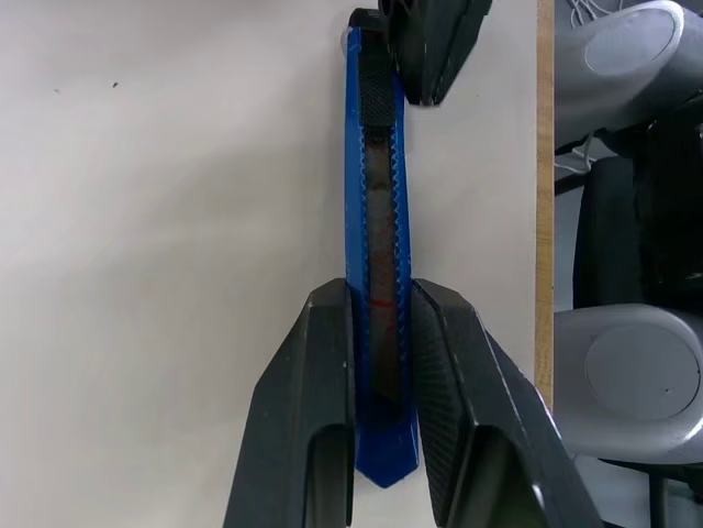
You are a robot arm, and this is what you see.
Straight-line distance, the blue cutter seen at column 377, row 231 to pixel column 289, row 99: 5.0 cm.
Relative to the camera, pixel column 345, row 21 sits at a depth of 12.9 cm.
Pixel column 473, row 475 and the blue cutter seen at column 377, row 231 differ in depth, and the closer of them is pixel column 473, row 475.
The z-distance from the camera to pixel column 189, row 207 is 10.6 cm.
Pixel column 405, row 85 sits 10.8 cm from the camera.
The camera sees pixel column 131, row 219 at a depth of 10.4 cm.
